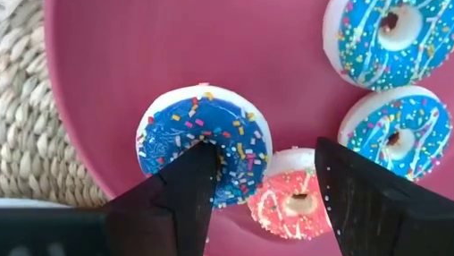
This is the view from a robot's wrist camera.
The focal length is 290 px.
Q1. If the camera photo were rotated 360 degrees, which side of the dark-blue sprinkled donut at (x=206, y=114) would the red-pink donut at (x=288, y=204) appear on: left or right?
A1. right

Q2. Scanning this photo from bottom to top, which do you reach first, the dark-blue sprinkled donut at (x=206, y=114) or the red-pink donut at (x=288, y=204)?
A2. the red-pink donut

Q3. Packing a shelf left to right in the order shown in the photo, does the red-pink donut at (x=288, y=204) go in after or before the dark-blue sprinkled donut at (x=206, y=114)?
A3. after

